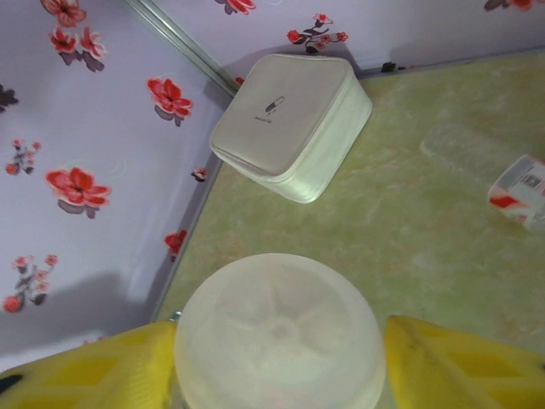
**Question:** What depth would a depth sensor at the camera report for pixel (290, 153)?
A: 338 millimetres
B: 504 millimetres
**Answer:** B

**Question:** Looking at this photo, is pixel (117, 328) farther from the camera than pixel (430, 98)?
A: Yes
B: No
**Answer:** A

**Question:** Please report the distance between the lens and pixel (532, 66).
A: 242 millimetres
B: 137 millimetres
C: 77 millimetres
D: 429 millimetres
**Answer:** D

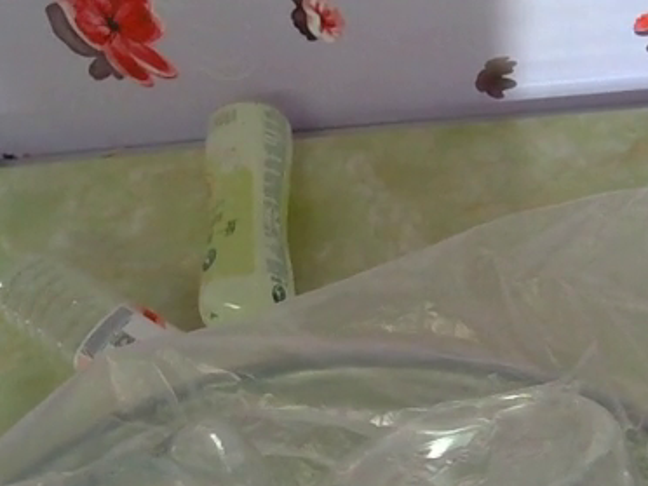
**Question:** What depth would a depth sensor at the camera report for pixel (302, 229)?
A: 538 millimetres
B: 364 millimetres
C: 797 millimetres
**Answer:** A

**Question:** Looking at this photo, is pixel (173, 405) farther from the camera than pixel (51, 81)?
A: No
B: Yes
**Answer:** A

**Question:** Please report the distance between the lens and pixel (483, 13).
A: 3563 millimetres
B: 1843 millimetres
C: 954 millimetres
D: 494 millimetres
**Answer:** D

